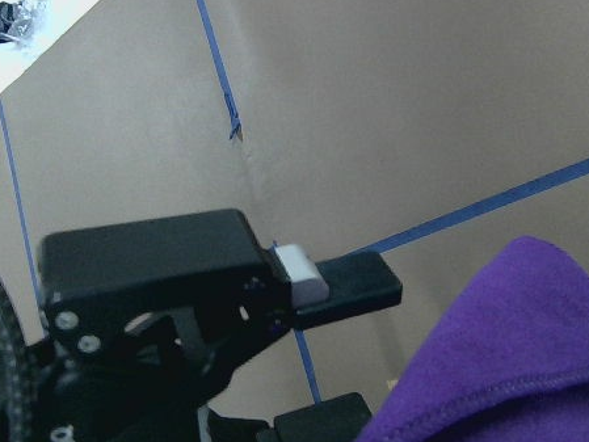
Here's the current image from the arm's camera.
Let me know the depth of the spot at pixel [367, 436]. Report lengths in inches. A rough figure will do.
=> 8
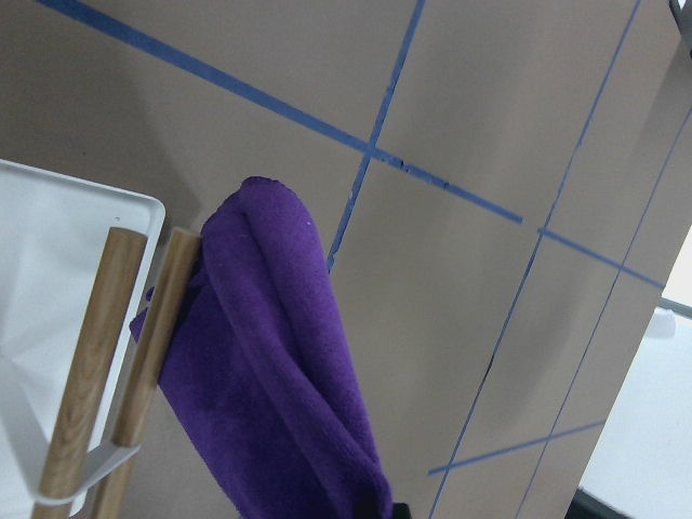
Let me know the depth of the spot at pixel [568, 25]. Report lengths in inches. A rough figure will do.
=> 24
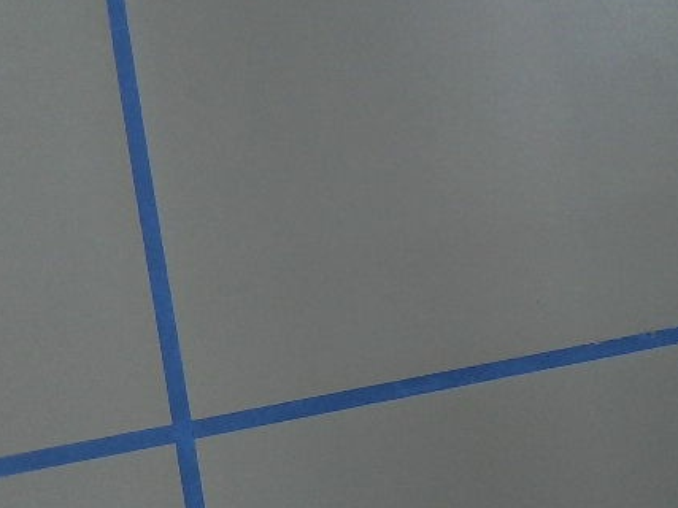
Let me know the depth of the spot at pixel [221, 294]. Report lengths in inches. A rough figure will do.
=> 16
